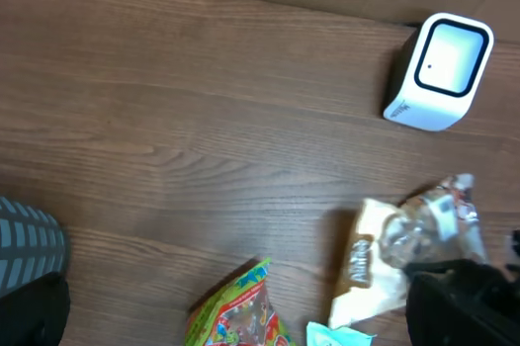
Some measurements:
(1) Estimate how much forward motion is left before the fingertips draw level with the dried mushroom bag at <424, 231>. (in cm)
Solution: 25.9 centimetres
(2) Side offset from my fingertips to the dried mushroom bag at <424, 231>? (in cm)
Solution: right by 24.0 centimetres
